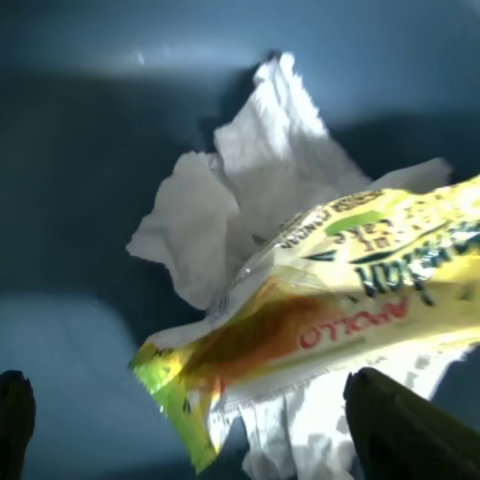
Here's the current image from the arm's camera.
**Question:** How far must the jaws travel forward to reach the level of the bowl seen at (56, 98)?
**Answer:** ~83 mm

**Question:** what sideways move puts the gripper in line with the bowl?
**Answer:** left 44 mm

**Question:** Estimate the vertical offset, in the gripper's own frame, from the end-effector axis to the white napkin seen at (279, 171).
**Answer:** up 29 mm

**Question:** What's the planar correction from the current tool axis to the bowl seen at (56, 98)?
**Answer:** left 44 mm, then up 51 mm

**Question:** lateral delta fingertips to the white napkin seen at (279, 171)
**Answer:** right 32 mm

